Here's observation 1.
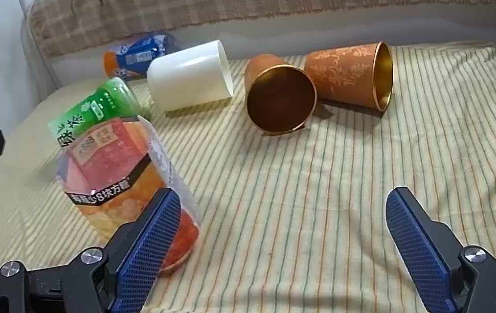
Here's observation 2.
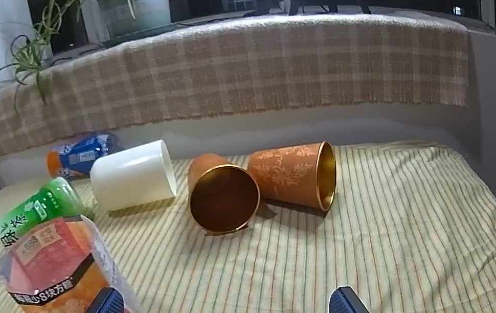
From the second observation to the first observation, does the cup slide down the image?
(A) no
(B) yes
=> A
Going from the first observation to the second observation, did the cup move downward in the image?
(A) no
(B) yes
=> B
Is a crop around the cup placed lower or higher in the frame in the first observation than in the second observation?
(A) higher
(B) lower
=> A
